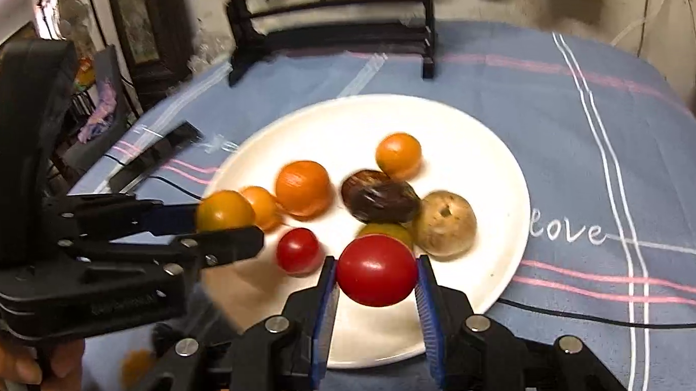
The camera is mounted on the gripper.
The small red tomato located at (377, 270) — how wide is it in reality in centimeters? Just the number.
2.9

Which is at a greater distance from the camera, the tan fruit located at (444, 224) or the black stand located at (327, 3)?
black stand

